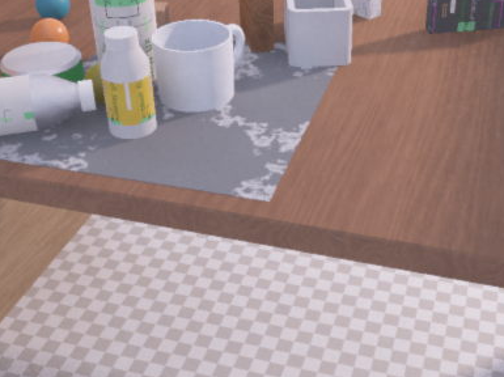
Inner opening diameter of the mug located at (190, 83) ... 0.08 m
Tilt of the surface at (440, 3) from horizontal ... 90 degrees
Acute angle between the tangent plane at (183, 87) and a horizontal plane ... 89 degrees
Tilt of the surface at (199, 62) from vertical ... 0 degrees
